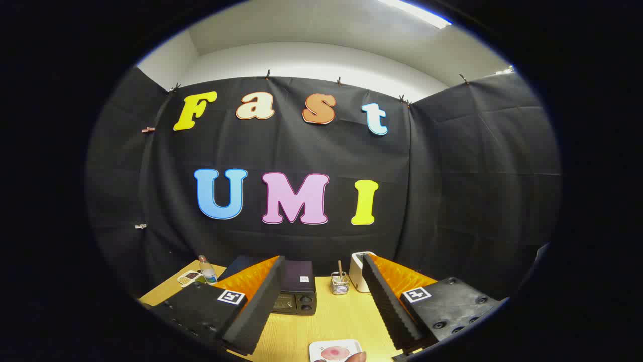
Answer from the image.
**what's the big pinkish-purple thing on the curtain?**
It's a letter m.

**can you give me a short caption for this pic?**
A robot gripper's fisheye view of a wooden table in front of a black curtain with colorful letters on it.

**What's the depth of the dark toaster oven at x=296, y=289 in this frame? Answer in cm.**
Depth: 43.8 cm.

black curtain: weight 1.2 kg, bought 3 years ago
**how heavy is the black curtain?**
The black curtain weighs 1.2 kg.

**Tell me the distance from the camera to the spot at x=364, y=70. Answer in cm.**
Approximately 92.3 cm.

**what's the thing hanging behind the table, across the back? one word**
curtain

